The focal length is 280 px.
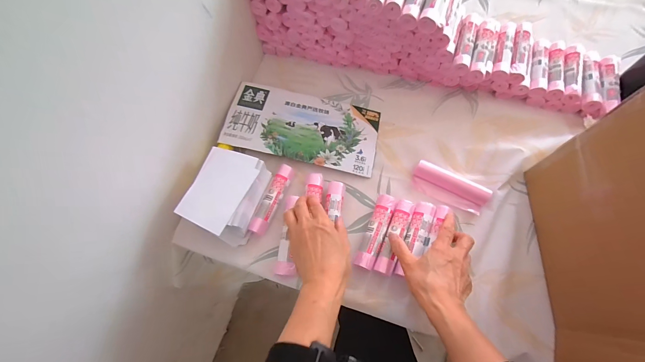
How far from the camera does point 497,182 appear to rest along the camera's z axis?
454 mm

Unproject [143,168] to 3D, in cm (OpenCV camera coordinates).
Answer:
(-23.9, -1.6, 37.7)

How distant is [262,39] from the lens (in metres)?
0.554

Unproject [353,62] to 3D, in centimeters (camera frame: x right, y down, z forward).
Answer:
(6.2, -23.6, 56.0)

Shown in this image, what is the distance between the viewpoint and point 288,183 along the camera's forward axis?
0.464m

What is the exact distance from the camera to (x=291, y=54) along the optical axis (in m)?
0.578

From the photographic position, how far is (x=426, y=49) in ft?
1.599

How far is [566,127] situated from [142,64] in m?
0.677

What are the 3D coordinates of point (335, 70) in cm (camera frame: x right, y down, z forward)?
(2.5, -22.6, 57.2)

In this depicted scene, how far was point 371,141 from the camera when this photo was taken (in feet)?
1.653

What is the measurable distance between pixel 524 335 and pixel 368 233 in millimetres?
249

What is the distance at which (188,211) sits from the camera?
394mm

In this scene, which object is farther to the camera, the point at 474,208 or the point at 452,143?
the point at 452,143

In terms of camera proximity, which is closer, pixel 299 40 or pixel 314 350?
pixel 314 350

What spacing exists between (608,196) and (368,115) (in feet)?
1.133

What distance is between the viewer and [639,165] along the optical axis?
294mm

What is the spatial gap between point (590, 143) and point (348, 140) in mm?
323

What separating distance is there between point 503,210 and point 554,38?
394mm

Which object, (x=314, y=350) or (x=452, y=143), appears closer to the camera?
(x=314, y=350)

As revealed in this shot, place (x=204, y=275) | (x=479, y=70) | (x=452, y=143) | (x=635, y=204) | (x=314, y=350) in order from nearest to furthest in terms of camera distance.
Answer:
(x=314, y=350) < (x=635, y=204) < (x=479, y=70) < (x=452, y=143) < (x=204, y=275)

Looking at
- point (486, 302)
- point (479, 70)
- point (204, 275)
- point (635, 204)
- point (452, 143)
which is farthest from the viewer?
point (204, 275)

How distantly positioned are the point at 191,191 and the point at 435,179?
38.2 centimetres

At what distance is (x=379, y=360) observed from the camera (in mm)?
443
